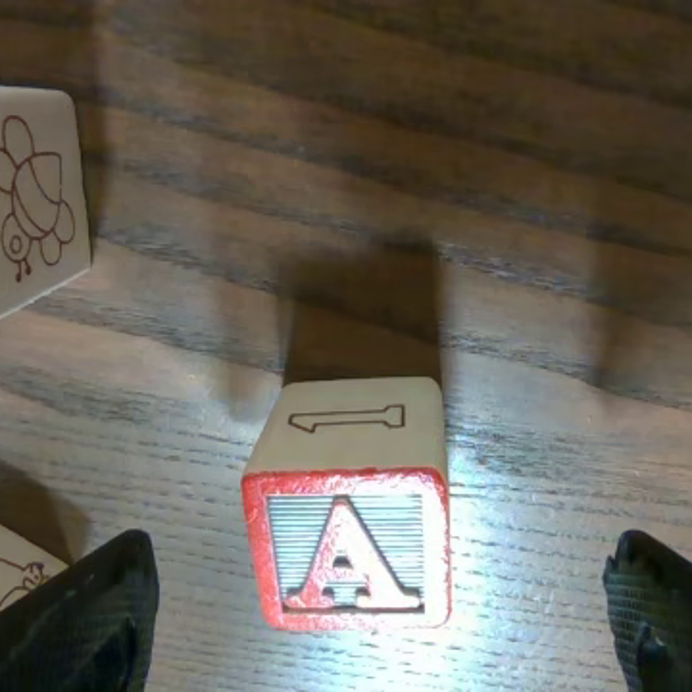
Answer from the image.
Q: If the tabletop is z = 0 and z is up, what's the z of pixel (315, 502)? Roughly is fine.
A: Its height is 3 centimetres.
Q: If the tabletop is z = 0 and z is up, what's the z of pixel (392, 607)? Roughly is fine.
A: Its height is 3 centimetres.
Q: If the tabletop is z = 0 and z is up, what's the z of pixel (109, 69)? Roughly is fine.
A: It's 0 centimetres up.
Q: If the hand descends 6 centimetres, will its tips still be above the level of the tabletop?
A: no
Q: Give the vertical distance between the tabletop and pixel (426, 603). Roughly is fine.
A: Its height is 3 centimetres.
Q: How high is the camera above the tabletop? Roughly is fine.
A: The camera is at 10 centimetres.
